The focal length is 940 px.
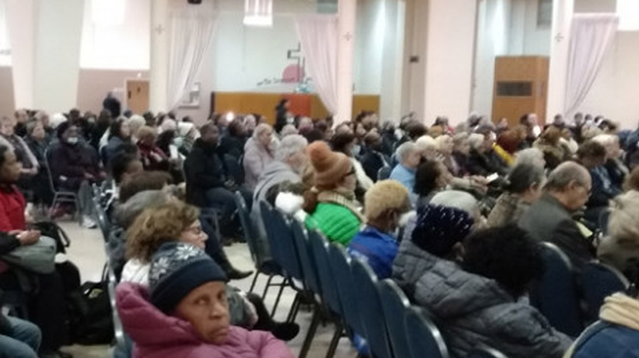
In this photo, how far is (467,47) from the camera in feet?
54.7

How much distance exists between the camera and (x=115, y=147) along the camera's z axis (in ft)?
30.2

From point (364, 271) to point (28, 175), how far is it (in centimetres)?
689

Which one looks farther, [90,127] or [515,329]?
[90,127]

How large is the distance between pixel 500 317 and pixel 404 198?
1.69 metres

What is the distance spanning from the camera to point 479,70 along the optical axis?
902 inches

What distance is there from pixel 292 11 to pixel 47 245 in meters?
19.7

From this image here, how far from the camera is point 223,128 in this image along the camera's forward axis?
1292 centimetres

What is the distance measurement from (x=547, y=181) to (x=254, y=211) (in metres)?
1.93

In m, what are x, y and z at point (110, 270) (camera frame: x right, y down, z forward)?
(-0.95, 0.42, 4.17)

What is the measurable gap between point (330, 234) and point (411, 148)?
8.82ft

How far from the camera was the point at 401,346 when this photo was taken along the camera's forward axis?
124 inches

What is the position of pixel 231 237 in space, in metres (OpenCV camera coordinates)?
(-0.86, 0.57, 9.12)

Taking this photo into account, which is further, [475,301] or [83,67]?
[83,67]

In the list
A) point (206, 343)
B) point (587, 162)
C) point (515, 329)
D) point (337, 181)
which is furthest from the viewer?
point (587, 162)

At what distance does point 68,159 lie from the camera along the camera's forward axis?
32.1 feet

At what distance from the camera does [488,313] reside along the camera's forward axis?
2783 millimetres

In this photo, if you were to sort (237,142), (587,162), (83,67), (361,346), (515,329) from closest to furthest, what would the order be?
1. (515,329)
2. (361,346)
3. (587,162)
4. (237,142)
5. (83,67)

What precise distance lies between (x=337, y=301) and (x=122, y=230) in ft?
3.47

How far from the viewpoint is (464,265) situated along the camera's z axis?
116 inches

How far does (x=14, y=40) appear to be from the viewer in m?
15.0

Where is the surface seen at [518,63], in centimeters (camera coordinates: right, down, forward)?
(451, -264, 2222)

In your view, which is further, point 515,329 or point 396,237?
point 396,237
